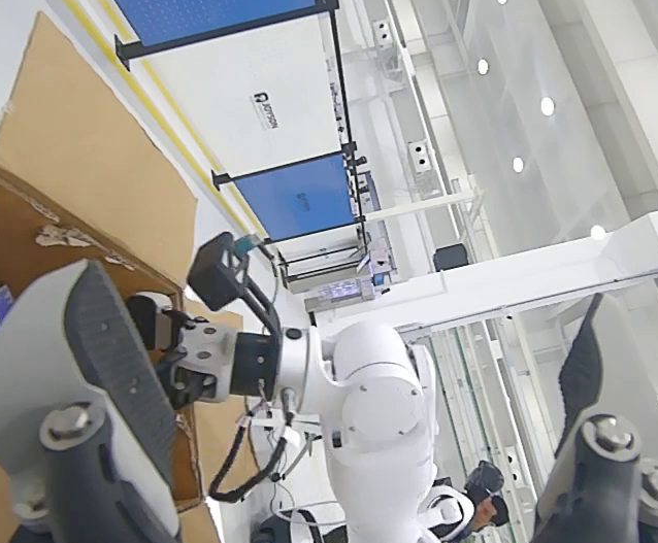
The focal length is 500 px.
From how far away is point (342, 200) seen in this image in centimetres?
433.8

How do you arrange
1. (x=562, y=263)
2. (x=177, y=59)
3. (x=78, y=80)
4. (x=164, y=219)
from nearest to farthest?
(x=78, y=80), (x=164, y=219), (x=177, y=59), (x=562, y=263)

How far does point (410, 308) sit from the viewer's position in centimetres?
618.9

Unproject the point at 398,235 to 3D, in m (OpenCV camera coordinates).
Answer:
(0.987, -0.507, 6.912)

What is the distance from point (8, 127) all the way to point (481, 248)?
23.917ft

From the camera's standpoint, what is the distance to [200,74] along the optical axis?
2747 mm

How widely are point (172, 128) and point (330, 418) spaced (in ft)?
9.855

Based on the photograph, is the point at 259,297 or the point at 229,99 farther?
the point at 229,99

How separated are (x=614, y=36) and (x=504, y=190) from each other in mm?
2396

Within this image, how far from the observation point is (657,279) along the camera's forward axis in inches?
253.18

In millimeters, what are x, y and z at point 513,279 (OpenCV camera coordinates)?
(2308, 104, 6070)

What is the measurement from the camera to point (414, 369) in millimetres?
443

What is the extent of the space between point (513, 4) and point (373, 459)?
8042 millimetres

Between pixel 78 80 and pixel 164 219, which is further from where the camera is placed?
pixel 164 219

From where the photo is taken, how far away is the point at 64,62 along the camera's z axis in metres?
0.368

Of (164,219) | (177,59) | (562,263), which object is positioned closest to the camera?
(164,219)

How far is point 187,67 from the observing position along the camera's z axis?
2.693m

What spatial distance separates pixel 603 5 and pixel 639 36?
60.7 cm

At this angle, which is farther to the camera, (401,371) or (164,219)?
(164,219)

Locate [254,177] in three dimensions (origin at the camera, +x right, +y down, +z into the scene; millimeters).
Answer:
(-560, -711, 3769)

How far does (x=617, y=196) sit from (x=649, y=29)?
2.170 meters

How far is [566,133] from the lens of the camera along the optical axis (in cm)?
653.3

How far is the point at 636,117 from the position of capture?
19.032ft
